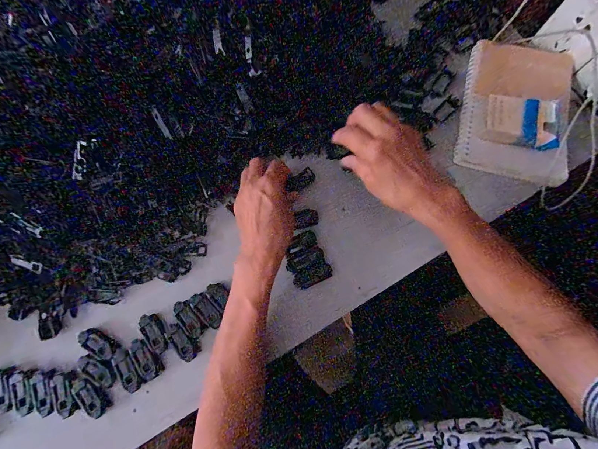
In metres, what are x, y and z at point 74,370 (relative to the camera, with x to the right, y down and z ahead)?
(-0.268, 0.175, 0.338)

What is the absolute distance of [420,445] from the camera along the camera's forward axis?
0.264 m

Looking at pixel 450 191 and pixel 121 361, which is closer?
pixel 450 191

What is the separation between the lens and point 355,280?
14.30 inches

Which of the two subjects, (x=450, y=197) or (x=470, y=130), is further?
(x=470, y=130)

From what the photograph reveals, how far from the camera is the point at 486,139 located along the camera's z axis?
14.81 inches

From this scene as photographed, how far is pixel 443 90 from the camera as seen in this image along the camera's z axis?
0.407m

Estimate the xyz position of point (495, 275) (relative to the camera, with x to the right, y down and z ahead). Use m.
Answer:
(0.213, 0.055, 0.290)

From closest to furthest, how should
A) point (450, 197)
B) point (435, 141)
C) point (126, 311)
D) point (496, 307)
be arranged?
point (450, 197) → point (496, 307) → point (126, 311) → point (435, 141)

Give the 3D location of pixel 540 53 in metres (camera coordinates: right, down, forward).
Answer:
(0.384, -0.271, 0.427)

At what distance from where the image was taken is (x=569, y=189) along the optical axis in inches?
14.64

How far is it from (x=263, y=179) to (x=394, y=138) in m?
0.142

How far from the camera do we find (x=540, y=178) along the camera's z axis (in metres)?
0.368

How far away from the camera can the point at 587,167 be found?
38.0 centimetres

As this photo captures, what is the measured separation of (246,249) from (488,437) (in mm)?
282

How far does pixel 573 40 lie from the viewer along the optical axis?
0.386 meters

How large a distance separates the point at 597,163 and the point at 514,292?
0.889 ft

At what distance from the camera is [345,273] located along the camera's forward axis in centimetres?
36.5

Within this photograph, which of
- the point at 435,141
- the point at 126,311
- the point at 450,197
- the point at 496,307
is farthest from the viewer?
the point at 435,141

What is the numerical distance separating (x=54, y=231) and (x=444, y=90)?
56.3cm

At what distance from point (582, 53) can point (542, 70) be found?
4.9 centimetres

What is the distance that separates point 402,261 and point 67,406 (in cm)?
43.6
